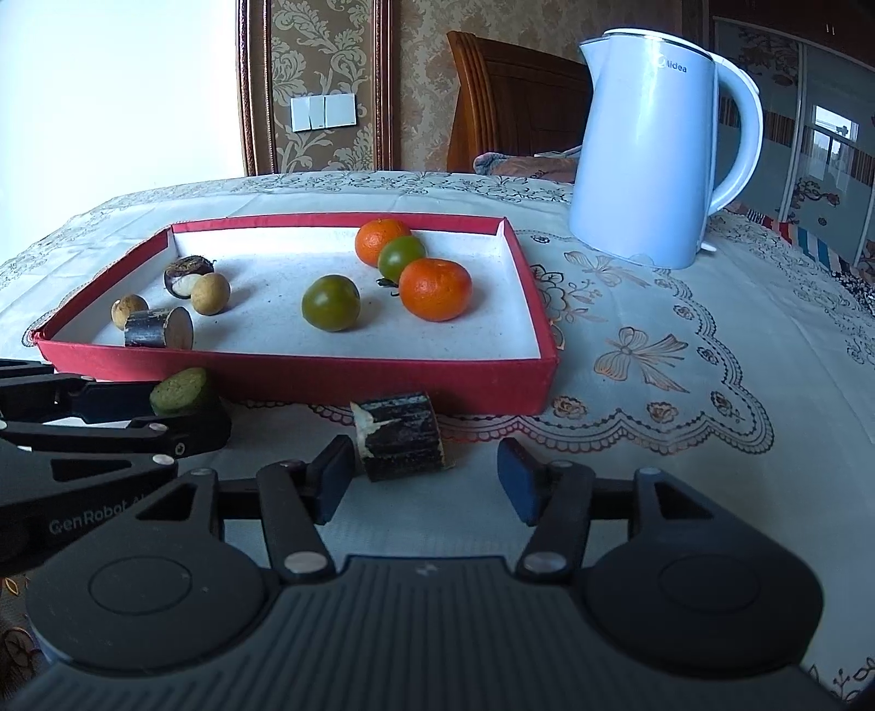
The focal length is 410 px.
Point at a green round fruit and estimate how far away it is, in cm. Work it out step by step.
Location: (402, 250)
Opposite edges: (381, 273), (417, 239)
Span in pixels = sqrt((417 - 381)^2 + (273 - 239)^2) = 50 px
True span: about 3.4 cm
Distance from the camera = focal length * true span / span in pixels = 410 * 3.4 / 50 = 27.9 cm
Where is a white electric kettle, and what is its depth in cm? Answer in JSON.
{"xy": [645, 198], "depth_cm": 32.4}
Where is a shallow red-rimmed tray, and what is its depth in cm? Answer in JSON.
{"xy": [472, 347], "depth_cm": 23.2}
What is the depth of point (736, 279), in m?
0.334
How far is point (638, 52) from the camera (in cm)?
26.0
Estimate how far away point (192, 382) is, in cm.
16.4
